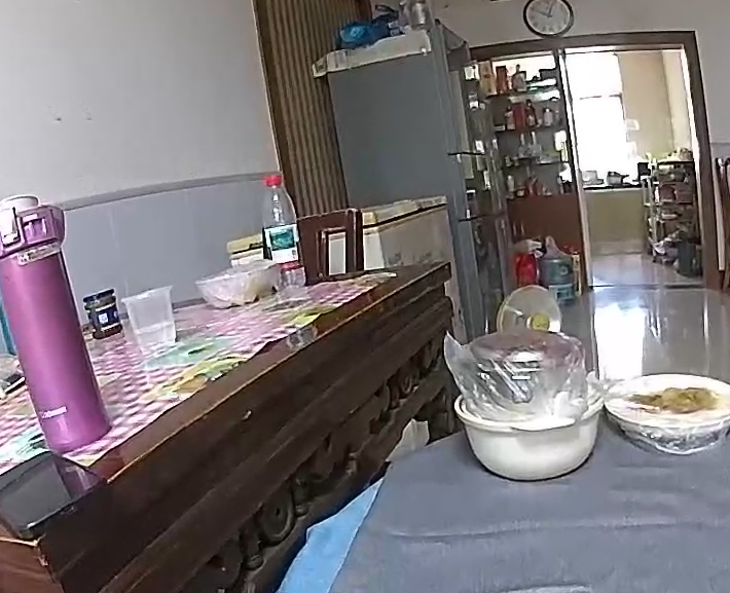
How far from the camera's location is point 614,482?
2.108ft

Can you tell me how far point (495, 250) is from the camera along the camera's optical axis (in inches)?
146.08

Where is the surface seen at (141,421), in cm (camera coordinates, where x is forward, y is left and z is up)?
(52.1, 19.7, -9.9)

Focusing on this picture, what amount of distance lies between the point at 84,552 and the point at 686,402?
0.760 meters

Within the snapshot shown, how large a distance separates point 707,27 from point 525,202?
2054 millimetres

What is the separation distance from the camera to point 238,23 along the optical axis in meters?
2.543

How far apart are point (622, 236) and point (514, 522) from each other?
190.19 inches

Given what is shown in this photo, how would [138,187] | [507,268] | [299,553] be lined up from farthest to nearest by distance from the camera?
[507,268] → [138,187] → [299,553]

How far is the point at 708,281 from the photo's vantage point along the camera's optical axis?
4.413m

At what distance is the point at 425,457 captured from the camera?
804mm

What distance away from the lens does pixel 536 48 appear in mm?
4517

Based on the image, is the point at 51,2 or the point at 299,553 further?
the point at 51,2

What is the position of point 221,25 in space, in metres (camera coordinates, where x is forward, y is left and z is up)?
(2.433, 0.607, 1.163)

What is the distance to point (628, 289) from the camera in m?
4.573

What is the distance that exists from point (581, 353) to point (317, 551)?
0.373m

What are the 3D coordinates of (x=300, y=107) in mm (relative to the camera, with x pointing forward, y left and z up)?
(3041, 329, 952)

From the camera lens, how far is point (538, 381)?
666mm

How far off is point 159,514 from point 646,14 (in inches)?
193.92

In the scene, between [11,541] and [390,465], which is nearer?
[11,541]

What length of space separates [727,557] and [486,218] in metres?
3.236

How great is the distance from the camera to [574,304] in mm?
4263

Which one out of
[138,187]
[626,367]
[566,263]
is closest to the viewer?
[138,187]

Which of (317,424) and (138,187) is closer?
(317,424)
